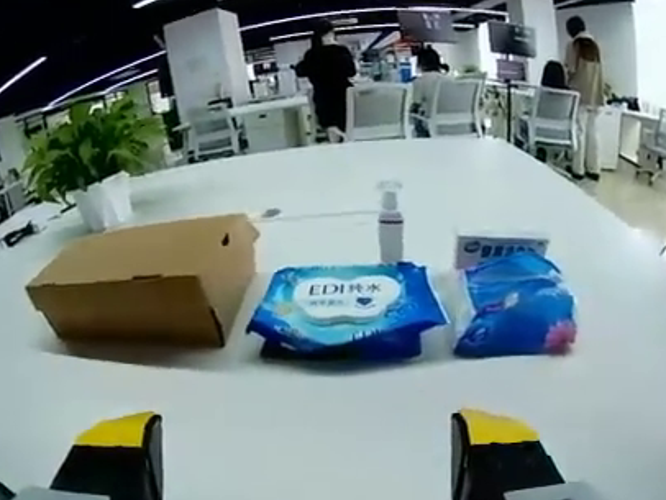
Question: Which one is less deep in the scene, pixel (358,333) or pixel (453,153)?
A) pixel (453,153)
B) pixel (358,333)
Answer: B) pixel (358,333)

Question: whether pixel (40,351) is farther from the viewer than pixel (214,35)
A) No
B) Yes
Answer: A) No

Question: pixel (373,369) further than 0.7 m from cam
A) No
B) Yes
Answer: A) No

Question: Does pixel (94,366) fall at a range of less than 0.13 m from the camera?
A) Yes
B) No
Answer: B) No

Question: how far away is pixel (484,263) from the camera in this shot
A) 0.348 m
B) 0.744 m
Answer: A) 0.348 m

Question: Give an estimate of the distance between pixel (373,369) and pixel (453,153).
A) 0.437 m
B) 2.575 m
C) 0.789 m
D) 1.426 m
Answer: C) 0.789 m

